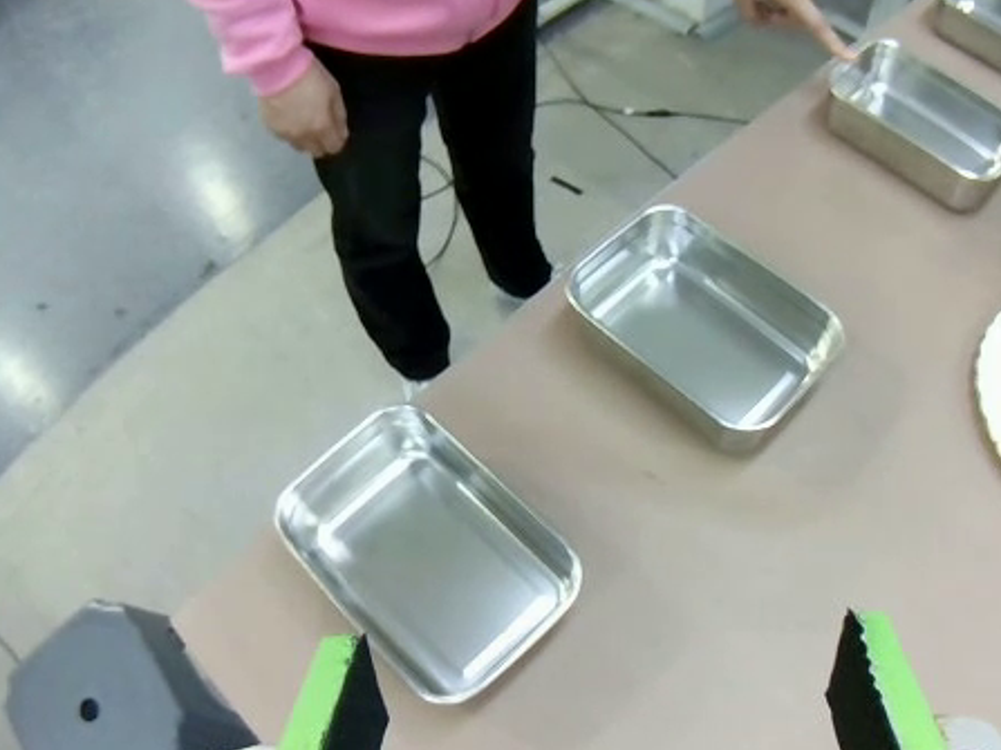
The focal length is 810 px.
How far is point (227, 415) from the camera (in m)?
1.692
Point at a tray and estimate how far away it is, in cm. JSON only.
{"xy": [433, 558], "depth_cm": 54.0}
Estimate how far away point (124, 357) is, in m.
1.787
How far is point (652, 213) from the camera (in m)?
0.605
